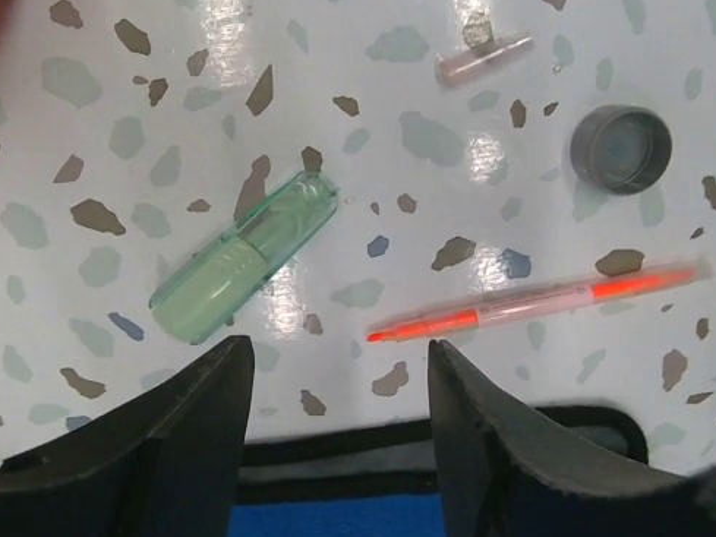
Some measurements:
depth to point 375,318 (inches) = 9.4
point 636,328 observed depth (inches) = 9.7
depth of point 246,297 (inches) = 8.8
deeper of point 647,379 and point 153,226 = point 647,379
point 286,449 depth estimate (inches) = 10.0
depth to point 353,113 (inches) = 8.3
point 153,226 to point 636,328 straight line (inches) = 8.2
